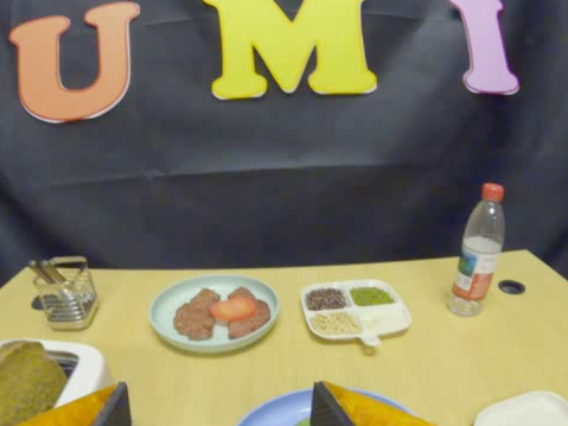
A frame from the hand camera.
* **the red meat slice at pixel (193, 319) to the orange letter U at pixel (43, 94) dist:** 66 cm.
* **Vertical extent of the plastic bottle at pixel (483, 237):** 23 cm.
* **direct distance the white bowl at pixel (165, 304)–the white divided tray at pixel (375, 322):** 34 cm.
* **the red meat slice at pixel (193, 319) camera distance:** 57 cm.
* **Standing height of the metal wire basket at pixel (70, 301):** 10 cm.
